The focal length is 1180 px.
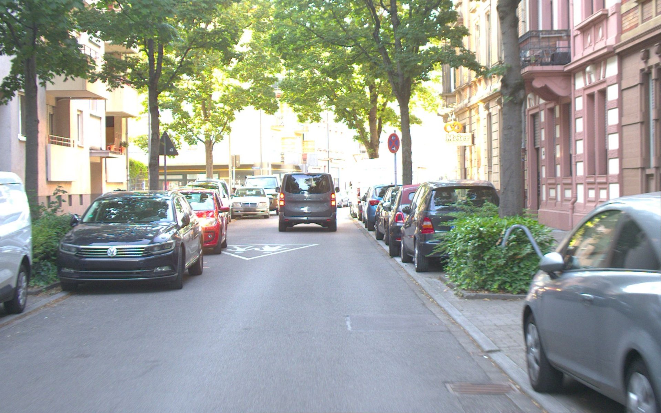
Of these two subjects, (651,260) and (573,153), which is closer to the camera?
(651,260)

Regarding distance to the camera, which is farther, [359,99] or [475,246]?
[359,99]

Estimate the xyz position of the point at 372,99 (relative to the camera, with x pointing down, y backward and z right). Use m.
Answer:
(-4.35, -50.17, 1.89)

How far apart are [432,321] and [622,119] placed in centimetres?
1314

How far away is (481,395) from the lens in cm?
925

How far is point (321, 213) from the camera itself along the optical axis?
3668cm

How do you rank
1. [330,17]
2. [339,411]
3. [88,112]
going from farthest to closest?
[88,112], [330,17], [339,411]

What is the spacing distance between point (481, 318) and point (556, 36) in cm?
1674

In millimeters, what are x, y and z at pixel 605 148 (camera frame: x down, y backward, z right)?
(-1266, -27832, 6533)

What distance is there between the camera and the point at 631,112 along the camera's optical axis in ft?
81.7

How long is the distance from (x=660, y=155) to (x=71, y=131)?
23.3m

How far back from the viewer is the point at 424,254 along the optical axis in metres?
20.4

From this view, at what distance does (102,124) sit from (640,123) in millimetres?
25238

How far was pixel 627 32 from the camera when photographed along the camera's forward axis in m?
24.9

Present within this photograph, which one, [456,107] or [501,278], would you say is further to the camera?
[456,107]

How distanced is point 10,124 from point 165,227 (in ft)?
53.4

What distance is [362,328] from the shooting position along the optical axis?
1316 cm

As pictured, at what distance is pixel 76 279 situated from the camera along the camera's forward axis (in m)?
17.2

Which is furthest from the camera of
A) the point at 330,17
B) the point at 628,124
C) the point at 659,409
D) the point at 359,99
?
the point at 359,99

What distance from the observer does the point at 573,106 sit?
101 ft

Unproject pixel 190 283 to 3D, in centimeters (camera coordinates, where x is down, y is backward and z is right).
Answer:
(120, -1756, -205)

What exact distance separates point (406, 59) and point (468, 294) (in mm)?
23370

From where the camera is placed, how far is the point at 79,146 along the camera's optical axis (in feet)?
133
